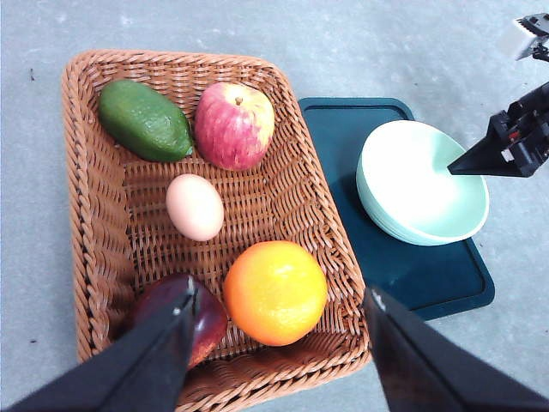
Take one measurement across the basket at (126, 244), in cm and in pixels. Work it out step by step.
Real size ≈ 19.8 cm
Edge pixels: (71, 235), (339, 219)
Apparent size = √((339 - 71)² + (235 - 219)²) = 268 px
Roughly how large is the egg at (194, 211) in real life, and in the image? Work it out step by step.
Real size ≈ 5.5 cm
Edge pixels: (194, 174), (194, 239)
Apparent size = 239 - 174 = 65 px
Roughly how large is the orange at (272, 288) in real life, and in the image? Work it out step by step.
Real size ≈ 7.4 cm
Edge pixels: (239, 255), (312, 328)
Apparent size = √((312 - 239)² + (328 - 255)²) = 103 px
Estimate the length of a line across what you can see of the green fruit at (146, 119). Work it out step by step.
Real size ≈ 5.4 cm
Edge pixels: (129, 149), (162, 95)
Apparent size = √((162 - 129)² + (149 - 95)²) = 63 px
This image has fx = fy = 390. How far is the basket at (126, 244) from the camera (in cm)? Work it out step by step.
Depth = focal length · real size / apparent size = 390 · 19.8 / 268 = 28.8 cm
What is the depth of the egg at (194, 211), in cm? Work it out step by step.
Depth = focal length · real size / apparent size = 390 · 5.5 / 65 = 33.0 cm
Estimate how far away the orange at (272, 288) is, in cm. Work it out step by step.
Depth = focal length · real size / apparent size = 390 · 7.4 / 103 = 28.0 cm
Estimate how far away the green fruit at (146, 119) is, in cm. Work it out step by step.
Depth = focal length · real size / apparent size = 390 · 5.4 / 63 = 33.4 cm
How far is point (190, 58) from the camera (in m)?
0.360
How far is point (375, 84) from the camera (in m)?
0.524
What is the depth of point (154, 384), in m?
0.091
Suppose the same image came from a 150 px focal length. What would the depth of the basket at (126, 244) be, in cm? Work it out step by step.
Depth = focal length · real size / apparent size = 150 · 19.8 / 268 = 11.1 cm
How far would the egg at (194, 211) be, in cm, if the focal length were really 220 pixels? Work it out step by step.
Depth = focal length · real size / apparent size = 220 · 5.5 / 65 = 18.6 cm
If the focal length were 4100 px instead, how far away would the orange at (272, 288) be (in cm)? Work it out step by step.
Depth = focal length · real size / apparent size = 4100 · 7.4 / 103 = 294.6 cm
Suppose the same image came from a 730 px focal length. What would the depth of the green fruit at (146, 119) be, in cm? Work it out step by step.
Depth = focal length · real size / apparent size = 730 · 5.4 / 63 = 62.6 cm
